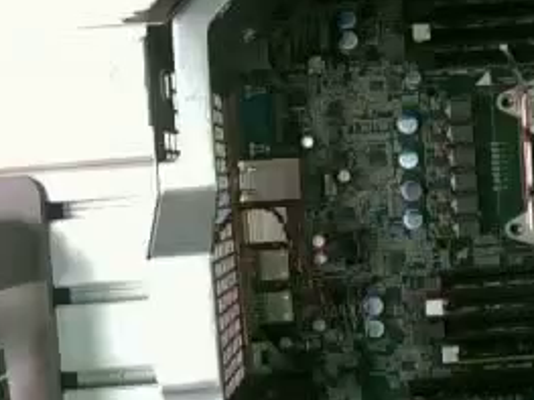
d(the spot at (276,171), the spot at (299,104)) (mm):
41
sensor-to-spot at (276,171) distance (mm):
328
sensor-to-spot at (322,126) distance (mm):
352
camera-to-spot at (276,356) distance (mm):
346
measured depth of the spot at (475,278) (mm):
341
the spot at (292,35) camera depth (mm):
353
the spot at (72,128) observed depth (mm):
388
